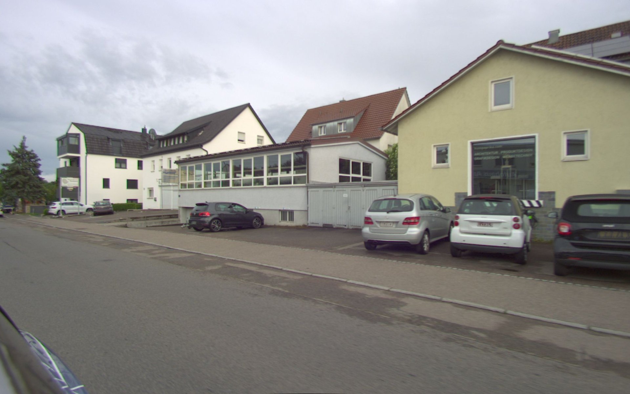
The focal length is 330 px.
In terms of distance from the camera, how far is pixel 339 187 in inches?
619

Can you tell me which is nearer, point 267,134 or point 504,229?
point 504,229

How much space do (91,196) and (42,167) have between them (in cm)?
2206

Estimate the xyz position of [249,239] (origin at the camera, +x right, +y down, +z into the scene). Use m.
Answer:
(-2.46, 1.73, 13.32)

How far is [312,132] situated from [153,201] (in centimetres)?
2206

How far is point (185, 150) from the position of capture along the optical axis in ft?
116

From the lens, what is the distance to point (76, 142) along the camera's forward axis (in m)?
46.0

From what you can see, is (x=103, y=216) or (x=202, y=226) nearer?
(x=202, y=226)

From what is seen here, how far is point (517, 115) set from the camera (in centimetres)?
1084

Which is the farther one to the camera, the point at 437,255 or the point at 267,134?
the point at 267,134

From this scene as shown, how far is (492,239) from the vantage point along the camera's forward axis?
24.6 feet

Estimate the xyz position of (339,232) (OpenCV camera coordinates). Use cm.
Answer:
(134, 163, 1501)

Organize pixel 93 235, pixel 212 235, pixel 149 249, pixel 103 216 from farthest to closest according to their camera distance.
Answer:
pixel 103 216, pixel 93 235, pixel 212 235, pixel 149 249

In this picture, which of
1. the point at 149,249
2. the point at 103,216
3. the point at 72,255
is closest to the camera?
the point at 72,255

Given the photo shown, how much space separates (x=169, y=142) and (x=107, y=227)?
2074 cm

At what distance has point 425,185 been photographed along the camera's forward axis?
12824 millimetres

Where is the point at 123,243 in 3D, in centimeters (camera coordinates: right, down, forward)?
(-786, 195, 1382)

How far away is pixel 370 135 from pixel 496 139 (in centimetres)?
1750

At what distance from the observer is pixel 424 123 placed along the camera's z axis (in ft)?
42.2

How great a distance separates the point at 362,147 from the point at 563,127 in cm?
1195

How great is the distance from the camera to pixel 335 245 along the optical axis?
1099 cm

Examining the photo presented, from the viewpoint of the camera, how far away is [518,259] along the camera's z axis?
23.8ft

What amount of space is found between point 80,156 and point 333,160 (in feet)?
138
